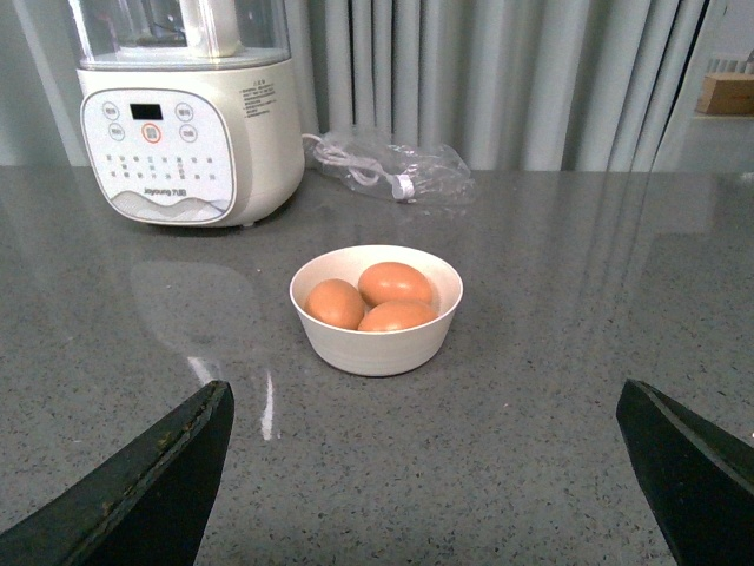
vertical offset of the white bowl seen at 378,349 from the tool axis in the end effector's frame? 4.1 inches down
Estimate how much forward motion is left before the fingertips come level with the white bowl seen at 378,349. 6.0 inches
